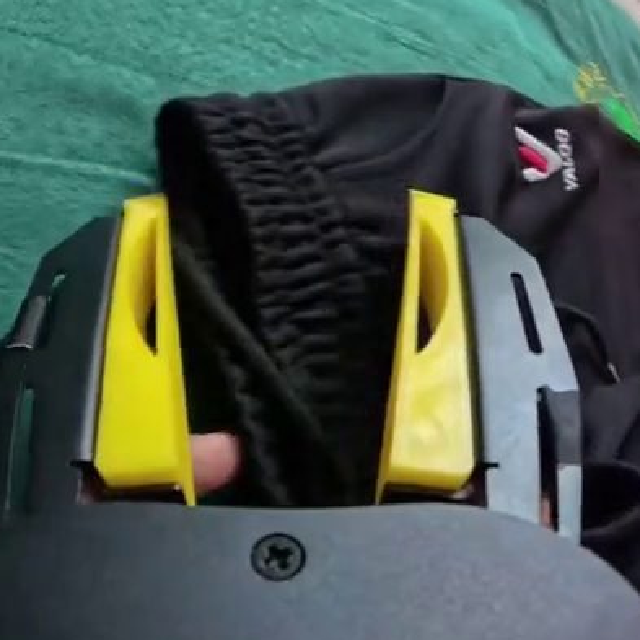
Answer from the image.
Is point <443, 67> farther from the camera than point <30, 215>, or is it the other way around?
point <443, 67>
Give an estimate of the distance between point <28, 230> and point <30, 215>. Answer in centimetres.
~0.7 centimeters
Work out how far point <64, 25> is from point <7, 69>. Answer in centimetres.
~4.2 centimeters
